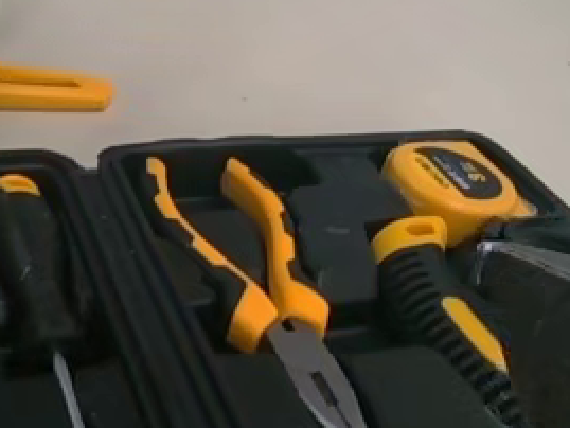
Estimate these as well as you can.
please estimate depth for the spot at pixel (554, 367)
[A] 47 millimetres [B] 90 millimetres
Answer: B
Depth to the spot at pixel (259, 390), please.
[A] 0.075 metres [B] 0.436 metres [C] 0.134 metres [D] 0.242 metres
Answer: D
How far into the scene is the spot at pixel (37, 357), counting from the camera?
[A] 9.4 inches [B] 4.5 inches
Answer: A
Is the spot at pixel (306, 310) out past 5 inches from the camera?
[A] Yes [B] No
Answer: A
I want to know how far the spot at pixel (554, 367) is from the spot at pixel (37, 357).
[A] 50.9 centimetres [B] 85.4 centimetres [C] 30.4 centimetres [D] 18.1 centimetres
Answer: D
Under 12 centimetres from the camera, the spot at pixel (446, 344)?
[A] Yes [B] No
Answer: B
